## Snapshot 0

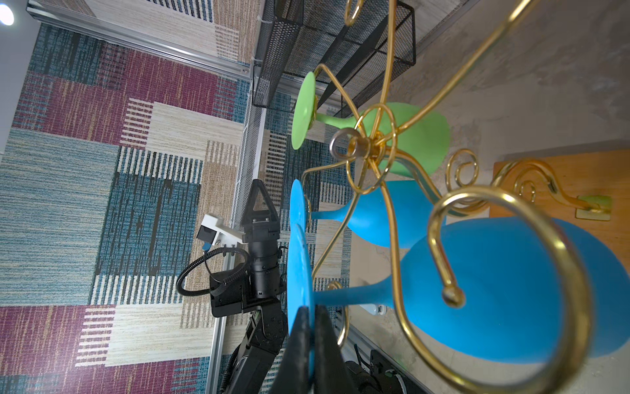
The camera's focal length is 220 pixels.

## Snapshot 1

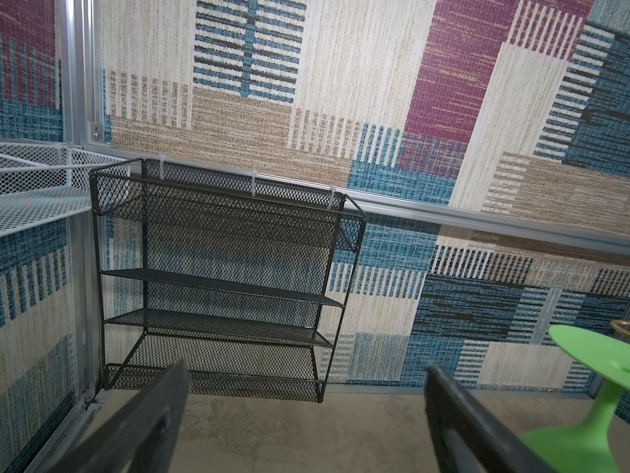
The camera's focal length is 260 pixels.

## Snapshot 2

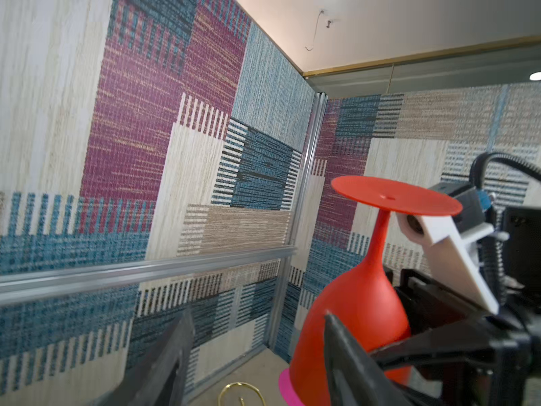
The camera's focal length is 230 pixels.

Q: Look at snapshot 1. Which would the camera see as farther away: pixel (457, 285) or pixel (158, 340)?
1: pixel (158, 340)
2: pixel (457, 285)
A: 2
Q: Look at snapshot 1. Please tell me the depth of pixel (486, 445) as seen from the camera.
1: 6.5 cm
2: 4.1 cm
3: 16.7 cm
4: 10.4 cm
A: 1
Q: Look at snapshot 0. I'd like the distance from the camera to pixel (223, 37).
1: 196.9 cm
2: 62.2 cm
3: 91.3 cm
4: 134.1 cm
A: 2
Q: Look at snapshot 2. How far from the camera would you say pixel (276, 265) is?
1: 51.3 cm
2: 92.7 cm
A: 2
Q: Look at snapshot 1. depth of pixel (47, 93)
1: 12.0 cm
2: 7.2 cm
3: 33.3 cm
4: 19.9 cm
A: 3
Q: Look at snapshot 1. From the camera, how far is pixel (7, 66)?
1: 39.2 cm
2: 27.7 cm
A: 2
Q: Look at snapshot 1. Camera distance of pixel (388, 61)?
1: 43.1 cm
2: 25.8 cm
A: 1
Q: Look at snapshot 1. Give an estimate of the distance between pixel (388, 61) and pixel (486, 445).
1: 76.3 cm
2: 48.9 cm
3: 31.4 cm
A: 2
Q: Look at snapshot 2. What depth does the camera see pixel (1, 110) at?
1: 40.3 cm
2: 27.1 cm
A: 2
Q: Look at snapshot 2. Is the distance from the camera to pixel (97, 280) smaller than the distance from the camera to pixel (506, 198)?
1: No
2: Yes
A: 2
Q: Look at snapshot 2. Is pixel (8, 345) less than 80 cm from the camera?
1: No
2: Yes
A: 2
